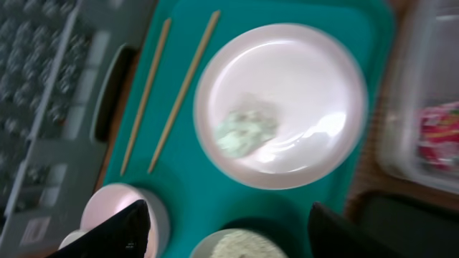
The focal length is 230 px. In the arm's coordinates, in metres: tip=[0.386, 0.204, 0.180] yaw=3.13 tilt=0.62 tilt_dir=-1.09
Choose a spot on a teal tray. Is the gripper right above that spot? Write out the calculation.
Teal tray: at (208, 201)
Where the gripper would land: (277, 175)
Offset right in the image ≈ -0.090 m
Offset up in the image ≈ -0.036 m
Image right, in the arm's axes = (cos(yaw), sin(yaw)) = (cos(3.13), sin(3.13)) = (-1.000, 0.012)
Image up, in the arm's axes = (-sin(yaw), cos(yaw)) = (-0.012, -1.000)
Move = offset right × image right + offset up × image up = -0.090 × (-1.000, 0.012) + (-0.036) × (-0.012, -1.000) = (0.090, 0.035) m
New position = tip + move = (0.386, 0.204) + (0.090, 0.035) = (0.476, 0.239) m
Length of the move = √(0.090² + 0.035²) = 0.097 m
Lined up (within 0.02 m)? 0.097 ≥ 0.02, so no
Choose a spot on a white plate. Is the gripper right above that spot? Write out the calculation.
White plate: at (284, 64)
Where the gripper would land: (277, 175)
Offset right in the image ≈ 0.009 m
Offset up in the image ≈ 0.130 m
Image right, in the arm's axes = (cos(yaw), sin(yaw)) = (cos(3.13), sin(3.13)) = (-1.000, 0.012)
Image up, in the arm's axes = (-sin(yaw), cos(yaw)) = (-0.012, -1.000)
Move = offset right × image right + offset up × image up = 0.009 × (-1.000, 0.012) + 0.130 × (-0.012, -1.000) = (-0.011, -0.130) m
New position = tip + move = (0.386, 0.204) + (-0.011, -0.130) = (0.375, 0.074) m
Length of the move = √((-0.011)² + (-0.130)²) = 0.130 m
Lined up (within 0.02 m)? 0.130 ≥ 0.02, so no
